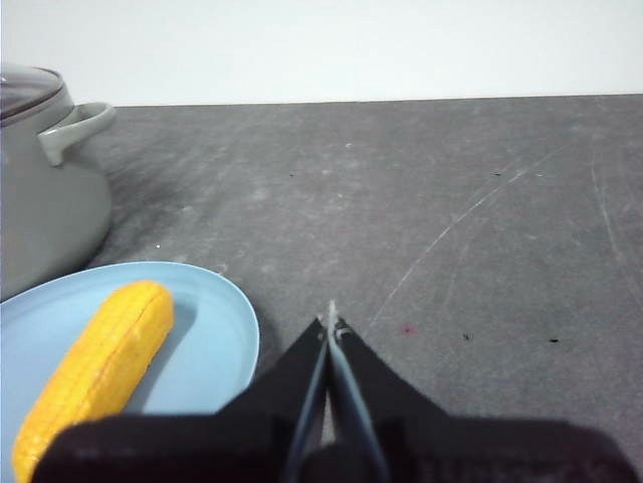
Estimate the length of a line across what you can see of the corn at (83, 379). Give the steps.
Real size ≈ 3.9 cm
Endpoints: (60, 364), (123, 406)
Size in the image = √((123 − 60)² + (406 − 364)²) = 76 px
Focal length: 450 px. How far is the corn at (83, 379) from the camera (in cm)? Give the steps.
Depth = focal length × real size ÷ size in the image = 450 × 3.9 ÷ 76 = 23.1 cm
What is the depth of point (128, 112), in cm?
78.2
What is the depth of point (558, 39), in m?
0.656
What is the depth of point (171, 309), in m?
0.301
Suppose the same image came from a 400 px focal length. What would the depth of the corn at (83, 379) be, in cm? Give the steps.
Depth = focal length × real size ÷ size in the image = 400 × 3.9 ÷ 76 = 20.5 cm
